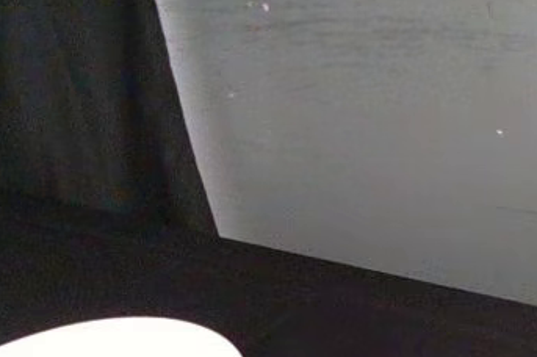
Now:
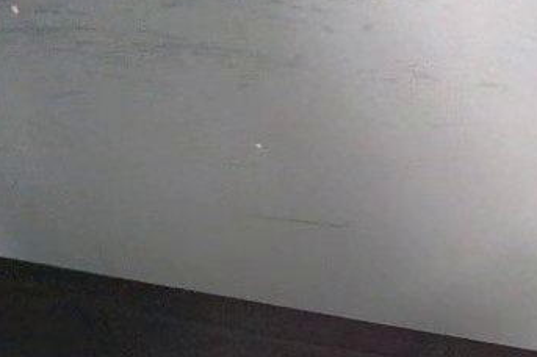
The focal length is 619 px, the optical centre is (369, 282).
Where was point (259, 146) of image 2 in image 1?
[500, 132]
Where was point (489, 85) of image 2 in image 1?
out of view
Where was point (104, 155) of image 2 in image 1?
[339, 145]
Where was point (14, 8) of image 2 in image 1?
[265, 6]
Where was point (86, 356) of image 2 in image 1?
[357, 352]
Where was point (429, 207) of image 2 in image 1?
out of view
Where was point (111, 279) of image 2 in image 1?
[369, 271]
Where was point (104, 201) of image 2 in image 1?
[336, 190]
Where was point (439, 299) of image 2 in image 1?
out of view
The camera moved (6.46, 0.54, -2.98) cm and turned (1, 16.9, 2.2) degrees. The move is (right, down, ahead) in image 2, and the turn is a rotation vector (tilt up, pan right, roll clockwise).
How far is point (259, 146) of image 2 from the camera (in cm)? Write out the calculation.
In image 1: (500, 132)
Lens distortion: small
Corrected for the turn = (500, 132) rotated by (-1, -16.9, -2.2) degrees = (310, 145)
Disparity in x = 310 − 259 = 51 px
Pixels from centre = 310 − 369 = -59 px
Depth = (focal length × move right − pixels from centre × move ahead) / disparity = (619 × 6.46 − (-59) × (-2.98)) / 51 = (3998.74 − 175.82) / 51 = 3822.92 / 51 = 75.0 cm
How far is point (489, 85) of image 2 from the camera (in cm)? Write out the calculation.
In image 1: out of view, so can't triangulate
Depth ≈ 63.4 cm
